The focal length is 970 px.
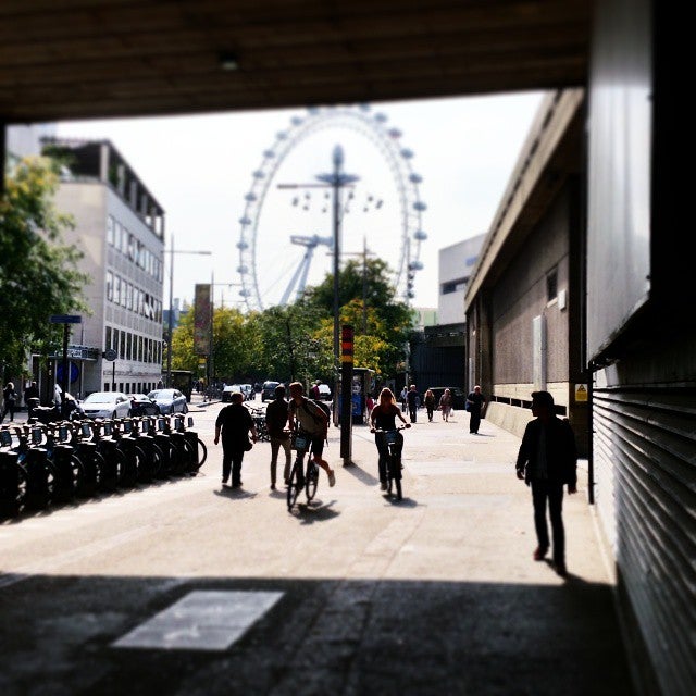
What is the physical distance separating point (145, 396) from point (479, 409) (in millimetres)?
21167

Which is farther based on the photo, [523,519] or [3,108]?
[523,519]

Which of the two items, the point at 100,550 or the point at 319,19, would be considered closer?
the point at 319,19

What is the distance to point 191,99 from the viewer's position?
9.80 m

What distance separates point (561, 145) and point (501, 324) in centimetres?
2430

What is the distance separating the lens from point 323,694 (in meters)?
5.36

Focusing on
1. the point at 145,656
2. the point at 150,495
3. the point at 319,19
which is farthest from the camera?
the point at 150,495

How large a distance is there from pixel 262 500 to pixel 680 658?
11.0 m

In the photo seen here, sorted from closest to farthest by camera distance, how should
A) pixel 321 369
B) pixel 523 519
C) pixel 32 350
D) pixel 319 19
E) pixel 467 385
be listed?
pixel 319 19 < pixel 523 519 < pixel 32 350 < pixel 321 369 < pixel 467 385

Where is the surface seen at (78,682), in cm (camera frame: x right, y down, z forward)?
(-155, 193, 560)

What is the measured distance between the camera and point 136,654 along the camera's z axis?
6211mm

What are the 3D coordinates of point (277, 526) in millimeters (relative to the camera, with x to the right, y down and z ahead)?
(-858, 2189, 11875)

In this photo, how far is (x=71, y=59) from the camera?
869 cm

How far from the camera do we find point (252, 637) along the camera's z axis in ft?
21.7

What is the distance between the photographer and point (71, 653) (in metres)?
6.26

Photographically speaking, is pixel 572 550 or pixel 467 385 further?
pixel 467 385

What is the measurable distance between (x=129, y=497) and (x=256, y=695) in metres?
10.5

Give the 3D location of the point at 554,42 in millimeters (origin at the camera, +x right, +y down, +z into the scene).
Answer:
(1740, -2576, 8195)

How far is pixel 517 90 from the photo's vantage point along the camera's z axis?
9.31m

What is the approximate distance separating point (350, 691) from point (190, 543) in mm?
5573

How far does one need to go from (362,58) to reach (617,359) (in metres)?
4.00

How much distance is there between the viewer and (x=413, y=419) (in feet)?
134

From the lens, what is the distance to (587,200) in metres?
11.4
